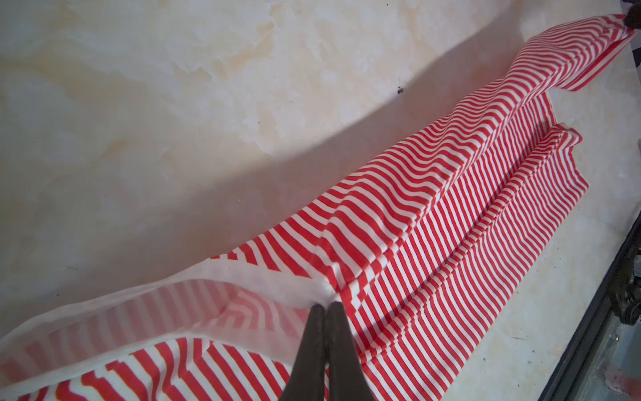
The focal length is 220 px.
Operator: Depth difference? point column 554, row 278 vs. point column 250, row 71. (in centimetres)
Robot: 14.4 centimeters
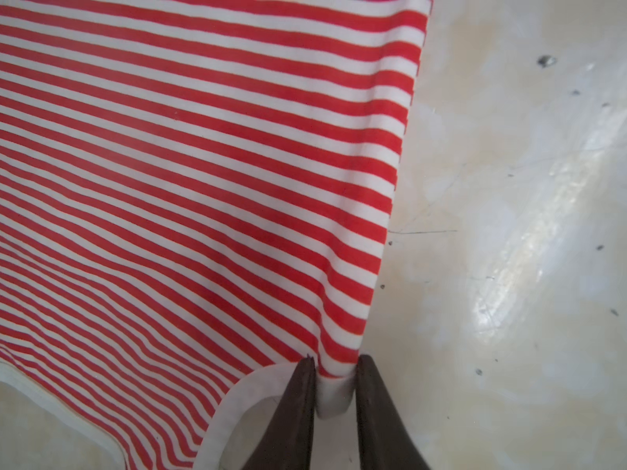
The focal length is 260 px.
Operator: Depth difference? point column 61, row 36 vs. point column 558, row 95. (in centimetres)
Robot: 6.3 centimeters
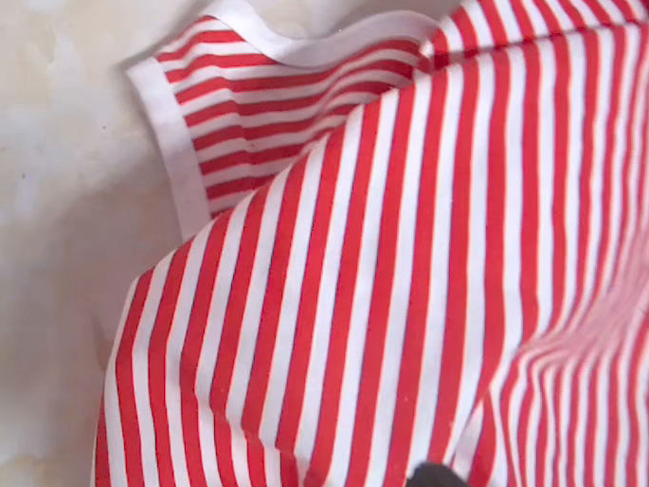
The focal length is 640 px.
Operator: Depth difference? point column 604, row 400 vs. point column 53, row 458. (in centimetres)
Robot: 5.7 centimeters
